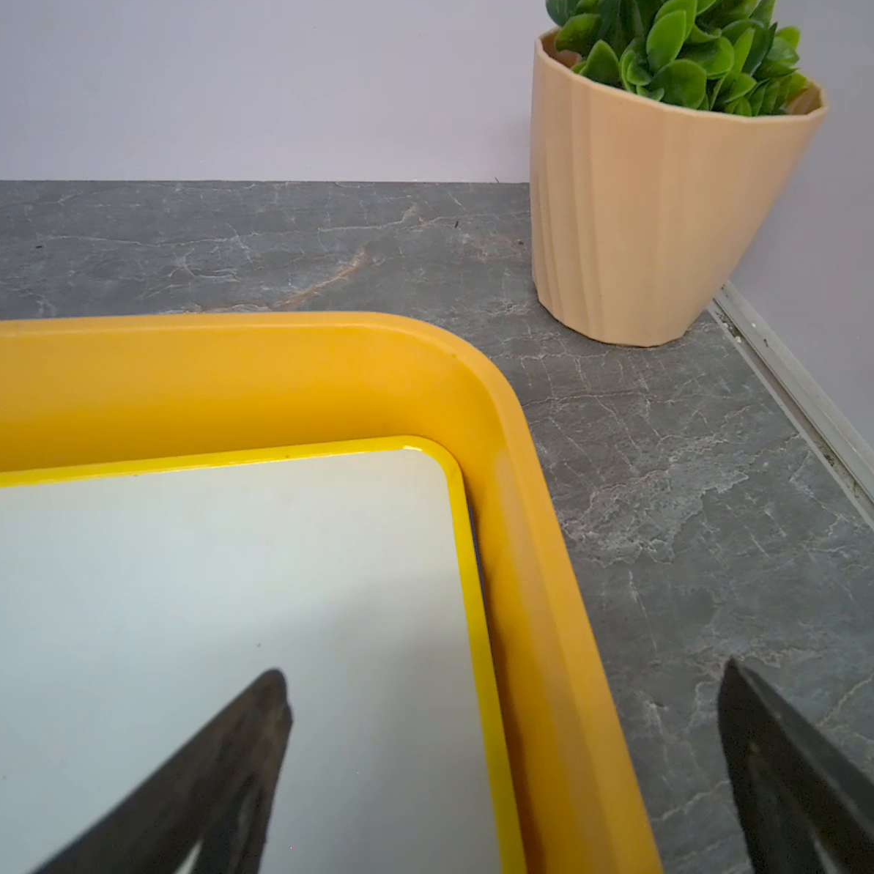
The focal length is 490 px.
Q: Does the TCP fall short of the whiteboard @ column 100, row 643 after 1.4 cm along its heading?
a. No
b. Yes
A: b. Yes
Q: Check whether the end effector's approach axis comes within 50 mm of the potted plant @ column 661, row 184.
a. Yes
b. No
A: b. No
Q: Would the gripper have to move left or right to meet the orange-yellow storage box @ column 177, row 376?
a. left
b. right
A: a. left
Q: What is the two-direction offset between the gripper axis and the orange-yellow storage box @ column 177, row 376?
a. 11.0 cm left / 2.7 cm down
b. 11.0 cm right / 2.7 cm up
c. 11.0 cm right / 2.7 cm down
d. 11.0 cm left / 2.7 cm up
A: d. 11.0 cm left / 2.7 cm up
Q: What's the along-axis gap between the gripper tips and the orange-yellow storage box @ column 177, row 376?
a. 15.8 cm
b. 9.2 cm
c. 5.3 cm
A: b. 9.2 cm
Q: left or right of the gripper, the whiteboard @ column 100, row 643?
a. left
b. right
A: a. left
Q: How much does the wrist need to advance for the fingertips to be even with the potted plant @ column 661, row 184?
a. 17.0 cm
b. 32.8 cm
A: a. 17.0 cm
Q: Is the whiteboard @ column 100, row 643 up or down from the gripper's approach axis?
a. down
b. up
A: a. down
